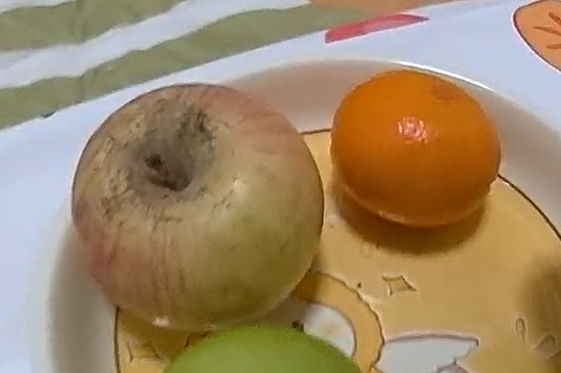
i wonder if the orange at (416, 150) is wider than 5 inches
no

What's the camera depth reading for the plate? Tell me briefly.
Depth: 7.4 inches.

